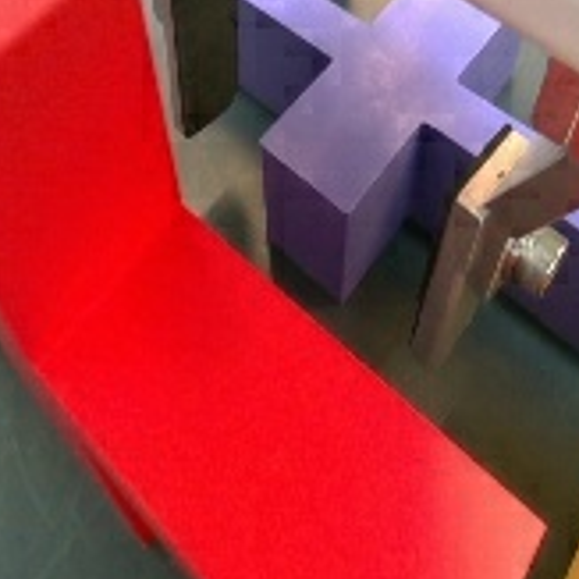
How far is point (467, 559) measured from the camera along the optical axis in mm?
65

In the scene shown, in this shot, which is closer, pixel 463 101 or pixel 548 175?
pixel 548 175

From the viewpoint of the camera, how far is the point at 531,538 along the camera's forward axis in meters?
0.07

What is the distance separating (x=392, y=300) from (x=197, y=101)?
0.247 feet

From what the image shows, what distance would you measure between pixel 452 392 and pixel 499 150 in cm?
5.4

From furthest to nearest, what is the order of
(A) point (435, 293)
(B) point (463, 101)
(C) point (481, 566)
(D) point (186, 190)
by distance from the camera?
(D) point (186, 190) > (B) point (463, 101) > (A) point (435, 293) > (C) point (481, 566)

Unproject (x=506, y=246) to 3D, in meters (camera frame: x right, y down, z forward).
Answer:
(0.046, -0.007, 0.119)

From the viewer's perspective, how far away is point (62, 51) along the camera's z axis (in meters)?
0.06

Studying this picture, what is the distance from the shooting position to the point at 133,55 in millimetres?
70

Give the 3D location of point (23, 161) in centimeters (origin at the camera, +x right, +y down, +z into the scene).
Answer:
(-3.1, -1.1, 6.4)

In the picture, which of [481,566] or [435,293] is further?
[435,293]

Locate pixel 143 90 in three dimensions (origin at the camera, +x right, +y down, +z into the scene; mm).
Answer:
(-19, -20, 74)

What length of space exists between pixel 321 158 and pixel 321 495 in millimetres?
90

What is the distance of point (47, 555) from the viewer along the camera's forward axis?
0.13 meters

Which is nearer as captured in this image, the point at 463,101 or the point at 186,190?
the point at 463,101

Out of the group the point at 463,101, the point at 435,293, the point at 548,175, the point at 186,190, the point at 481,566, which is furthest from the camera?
the point at 186,190

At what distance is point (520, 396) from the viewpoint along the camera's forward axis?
5.86 inches

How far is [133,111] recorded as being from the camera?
7.4 cm

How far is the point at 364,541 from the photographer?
0.07 metres

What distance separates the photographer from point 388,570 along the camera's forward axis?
0.06 meters

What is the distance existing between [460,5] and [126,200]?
5.28 inches

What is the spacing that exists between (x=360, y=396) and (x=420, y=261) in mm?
101

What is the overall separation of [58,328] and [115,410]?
13mm
